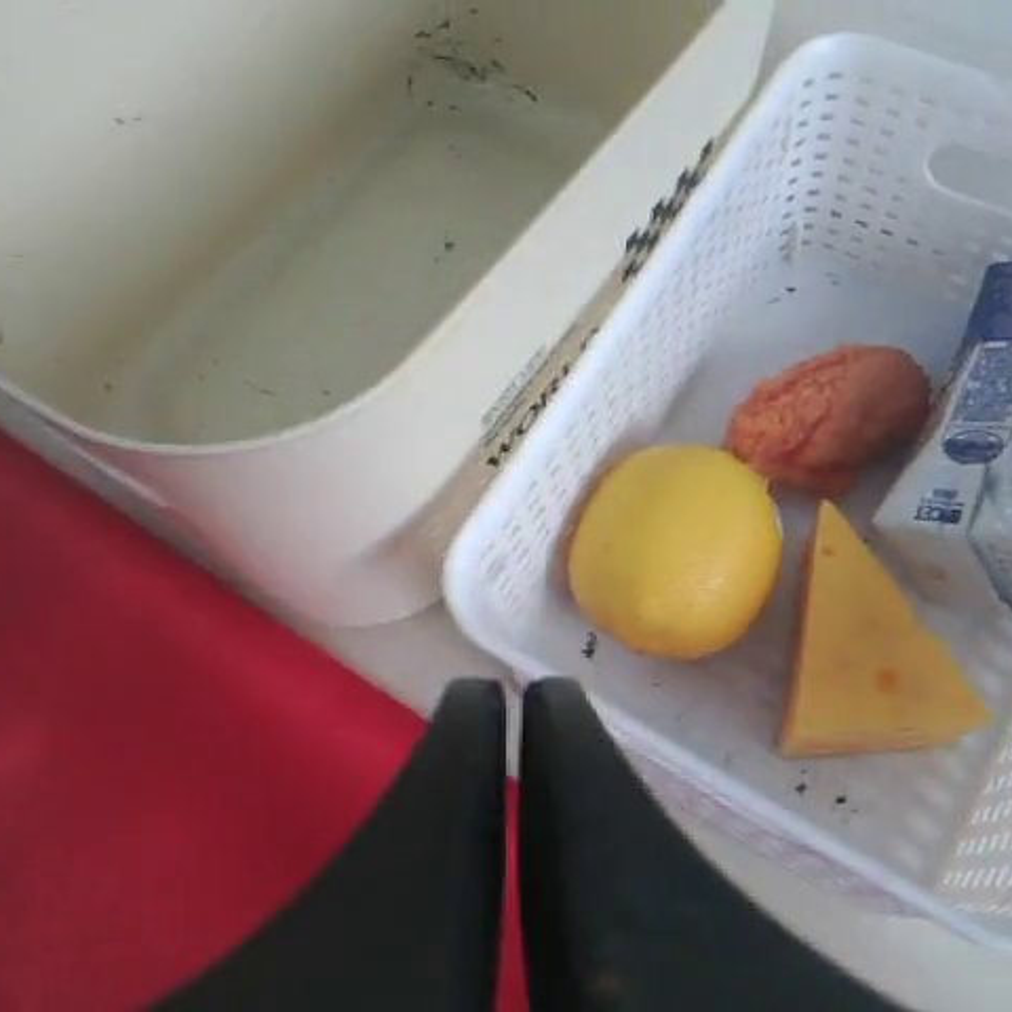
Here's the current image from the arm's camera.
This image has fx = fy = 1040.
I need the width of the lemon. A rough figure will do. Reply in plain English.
About 2 in across.
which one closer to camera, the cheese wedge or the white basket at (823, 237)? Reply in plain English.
The cheese wedge, it seems.
